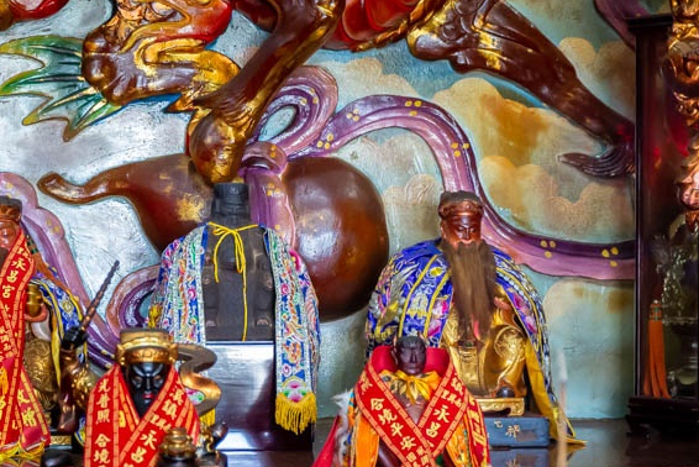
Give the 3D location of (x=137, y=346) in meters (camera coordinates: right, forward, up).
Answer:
(-0.54, 3.49, -0.29)

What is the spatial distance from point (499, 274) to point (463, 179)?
88cm

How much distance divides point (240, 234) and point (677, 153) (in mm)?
1738

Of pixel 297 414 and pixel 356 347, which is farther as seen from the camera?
pixel 356 347

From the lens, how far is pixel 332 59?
5838 millimetres

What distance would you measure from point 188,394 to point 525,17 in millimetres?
2896

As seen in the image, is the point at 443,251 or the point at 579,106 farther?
the point at 579,106

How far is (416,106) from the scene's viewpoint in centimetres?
585

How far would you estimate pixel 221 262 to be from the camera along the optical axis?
16.0ft

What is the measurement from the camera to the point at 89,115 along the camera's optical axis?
557 centimetres

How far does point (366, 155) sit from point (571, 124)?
2.90 feet

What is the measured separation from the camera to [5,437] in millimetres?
4449

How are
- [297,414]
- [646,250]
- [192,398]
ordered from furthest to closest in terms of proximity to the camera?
[646,250]
[297,414]
[192,398]

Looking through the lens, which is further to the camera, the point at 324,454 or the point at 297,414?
the point at 297,414

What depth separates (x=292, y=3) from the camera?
17.6ft

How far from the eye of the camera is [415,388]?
3.75 meters

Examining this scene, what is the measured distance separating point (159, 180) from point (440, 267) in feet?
4.13

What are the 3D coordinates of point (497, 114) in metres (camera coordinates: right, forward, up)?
(0.62, 5.95, 0.50)

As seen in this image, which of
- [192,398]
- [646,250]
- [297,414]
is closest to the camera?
[192,398]

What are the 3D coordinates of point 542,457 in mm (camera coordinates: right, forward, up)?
(617, 4485, -718)

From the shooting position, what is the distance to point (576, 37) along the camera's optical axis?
6.03m

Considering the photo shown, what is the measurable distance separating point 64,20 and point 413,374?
8.42 feet

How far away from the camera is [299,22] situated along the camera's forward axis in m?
5.37
